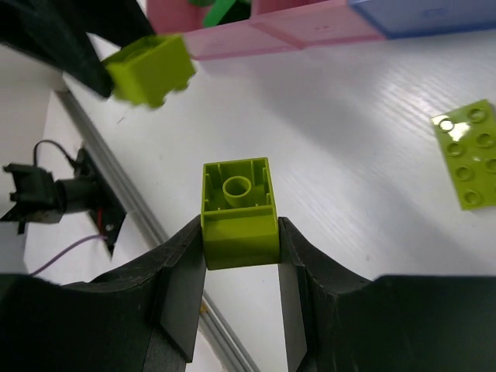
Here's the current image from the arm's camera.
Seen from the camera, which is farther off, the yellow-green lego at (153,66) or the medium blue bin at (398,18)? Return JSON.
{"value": "medium blue bin"}
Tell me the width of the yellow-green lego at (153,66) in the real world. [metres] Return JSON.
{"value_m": 0.04}
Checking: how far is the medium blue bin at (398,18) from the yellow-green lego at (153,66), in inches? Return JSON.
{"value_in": 6}
